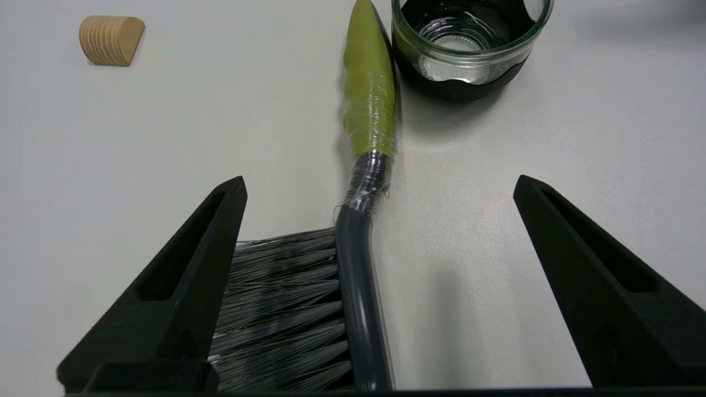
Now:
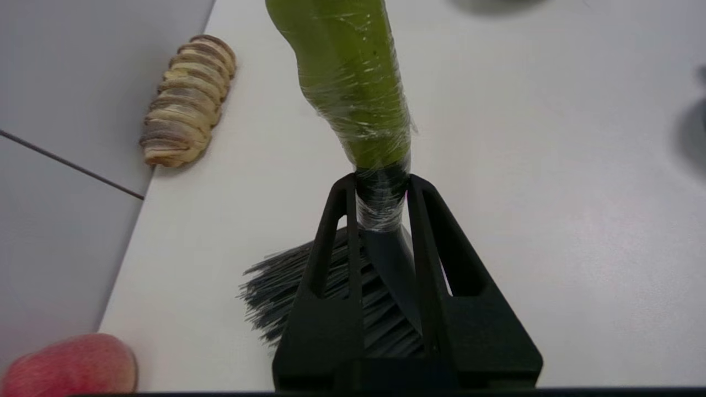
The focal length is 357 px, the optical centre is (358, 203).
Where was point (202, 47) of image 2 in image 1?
out of view
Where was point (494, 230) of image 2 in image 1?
[297, 194]
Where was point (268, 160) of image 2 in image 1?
[6, 129]
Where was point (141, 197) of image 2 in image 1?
out of view
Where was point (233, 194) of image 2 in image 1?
out of view
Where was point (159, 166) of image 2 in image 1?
out of view
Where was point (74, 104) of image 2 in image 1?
out of view
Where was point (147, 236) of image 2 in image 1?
out of view
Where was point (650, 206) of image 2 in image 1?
[469, 146]
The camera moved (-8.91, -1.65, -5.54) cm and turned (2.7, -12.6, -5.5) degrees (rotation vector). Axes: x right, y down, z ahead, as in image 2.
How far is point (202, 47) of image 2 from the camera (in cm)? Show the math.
In image 1: out of view, so can't triangulate
Estimated depth ≈ 35.7 cm
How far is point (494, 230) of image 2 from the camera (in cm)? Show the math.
In image 1: (297, 194)
Lens distortion: small
Corrected for the turn = (297, 194) rotated by (-2.7, 12.6, 5.5) degrees = (376, 209)
Disparity in x = 376 − 494 = -118 px
Pixels from centre = 376 − 358 = 18 px
Depth = (focal length × move right − pixels from centre × move ahead) / disparity = (357 × (-8.91) − 18 × (-5.54)) / (-118) = (-3180.87 − (-99.72)) / (-118) = -3081.15 / (-118) = 26.1 cm
